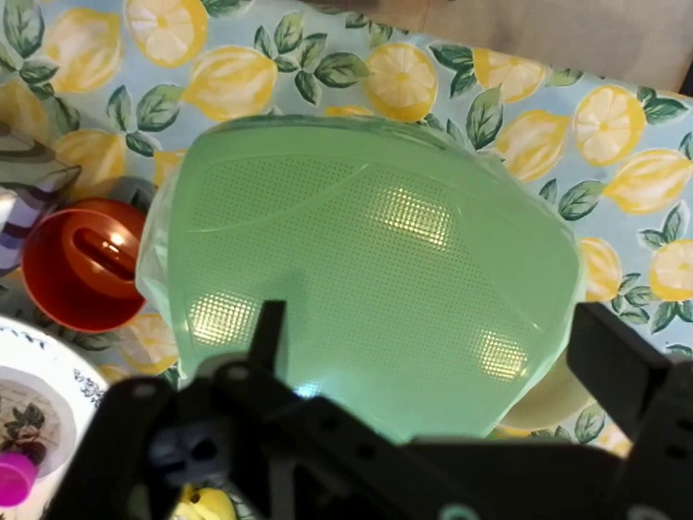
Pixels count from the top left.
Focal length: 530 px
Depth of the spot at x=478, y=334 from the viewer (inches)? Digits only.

13.7

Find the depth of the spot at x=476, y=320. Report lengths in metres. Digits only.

0.344

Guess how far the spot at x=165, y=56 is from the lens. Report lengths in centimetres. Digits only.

49.9

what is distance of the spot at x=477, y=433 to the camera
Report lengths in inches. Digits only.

15.0

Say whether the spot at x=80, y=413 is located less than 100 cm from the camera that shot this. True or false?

True

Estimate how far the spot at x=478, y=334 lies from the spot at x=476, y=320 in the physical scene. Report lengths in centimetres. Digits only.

1.1

